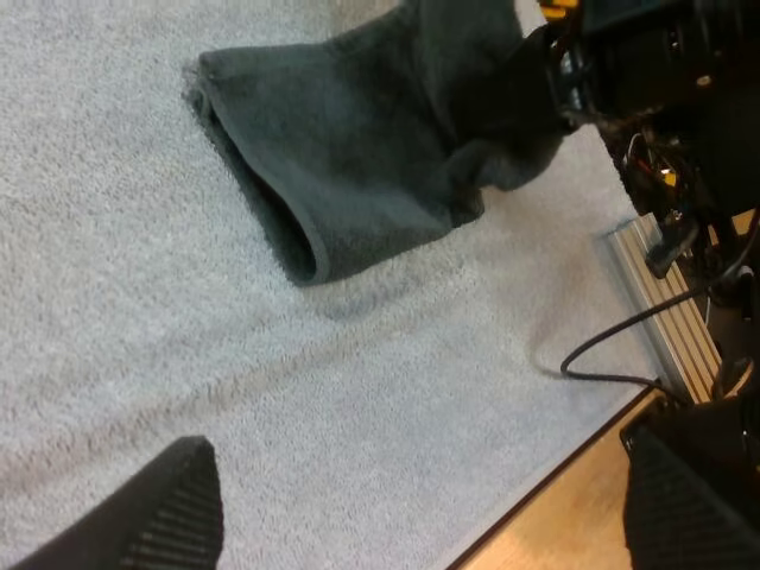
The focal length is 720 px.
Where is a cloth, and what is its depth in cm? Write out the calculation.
Pixel: (354, 163)
Endpoints: (345, 33), (420, 243)
Span in the image = √((420 - 345)² + (243 - 33)²) = 223 px
Actual span ≈ 14.1 cm
Depth = focal length · actual span / span in the image = 720 · 14.1 / 223 = 45.5 cm
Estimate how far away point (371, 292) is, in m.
0.429
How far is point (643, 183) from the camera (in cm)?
123.2
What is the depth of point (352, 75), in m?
0.447
